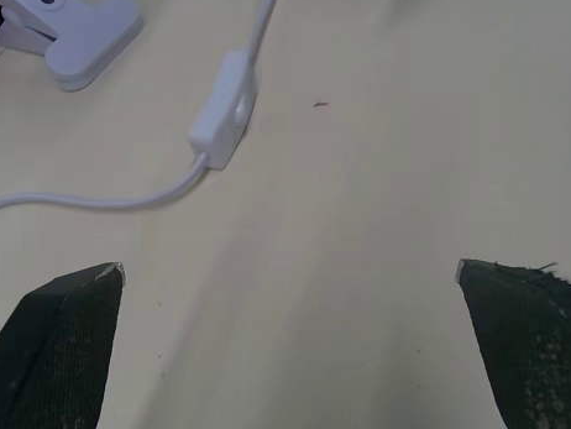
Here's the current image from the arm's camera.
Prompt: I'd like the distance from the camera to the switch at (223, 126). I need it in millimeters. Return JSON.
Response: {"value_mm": 218}

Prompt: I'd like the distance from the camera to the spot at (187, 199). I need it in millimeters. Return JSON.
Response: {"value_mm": 225}

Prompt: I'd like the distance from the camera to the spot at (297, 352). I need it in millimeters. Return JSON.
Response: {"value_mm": 177}

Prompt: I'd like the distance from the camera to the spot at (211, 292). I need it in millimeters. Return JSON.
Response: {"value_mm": 196}

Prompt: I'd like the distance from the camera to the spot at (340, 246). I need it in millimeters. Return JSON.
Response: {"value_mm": 200}

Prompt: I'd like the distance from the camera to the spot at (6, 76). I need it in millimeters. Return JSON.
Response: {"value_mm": 307}

